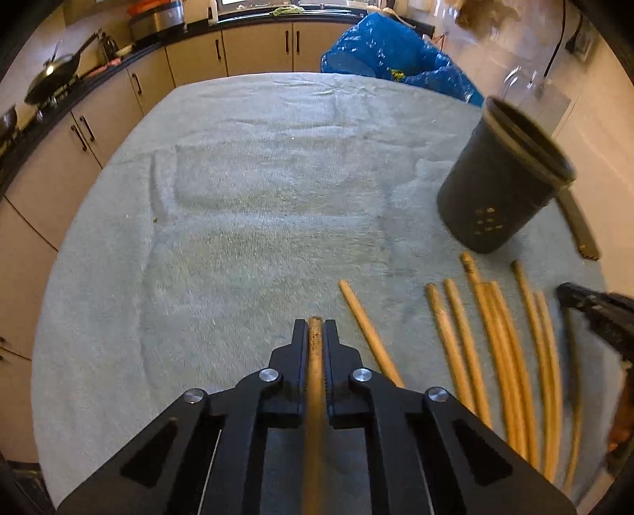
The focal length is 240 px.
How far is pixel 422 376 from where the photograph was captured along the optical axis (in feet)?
0.398

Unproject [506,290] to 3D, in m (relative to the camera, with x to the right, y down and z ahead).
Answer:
(0.152, 0.021, 0.150)

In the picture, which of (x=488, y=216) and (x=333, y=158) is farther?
(x=333, y=158)

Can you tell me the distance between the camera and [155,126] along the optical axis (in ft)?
0.771

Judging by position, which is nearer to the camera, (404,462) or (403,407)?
(404,462)

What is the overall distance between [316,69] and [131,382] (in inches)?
55.59

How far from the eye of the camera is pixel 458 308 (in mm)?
138

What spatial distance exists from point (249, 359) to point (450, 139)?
31.5 centimetres

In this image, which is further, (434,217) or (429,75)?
(429,75)

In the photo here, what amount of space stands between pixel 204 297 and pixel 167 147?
18.9 cm

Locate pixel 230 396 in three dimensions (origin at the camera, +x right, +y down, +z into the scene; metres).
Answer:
(-0.027, 0.042, 0.066)

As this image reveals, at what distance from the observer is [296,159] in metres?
0.199

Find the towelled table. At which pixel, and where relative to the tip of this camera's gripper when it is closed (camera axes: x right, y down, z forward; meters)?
(238, 206), offset (-0.057, -0.078, 0.040)

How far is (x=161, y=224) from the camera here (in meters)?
0.161

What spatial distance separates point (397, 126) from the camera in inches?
9.44

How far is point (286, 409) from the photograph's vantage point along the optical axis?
0.066 meters

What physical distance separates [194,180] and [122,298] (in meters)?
0.114

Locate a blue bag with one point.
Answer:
(392, 59)

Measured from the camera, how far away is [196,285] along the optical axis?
0.140 metres
